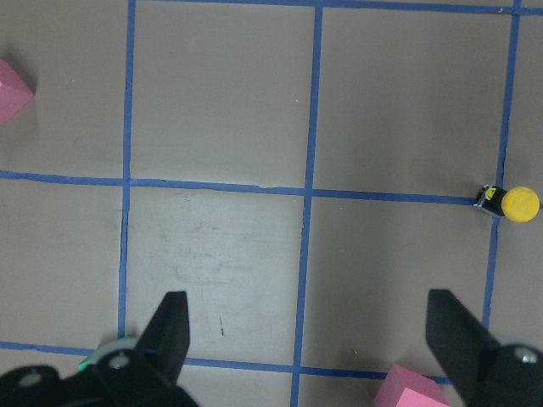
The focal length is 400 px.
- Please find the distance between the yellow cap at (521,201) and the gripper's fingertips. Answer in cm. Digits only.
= 36.4
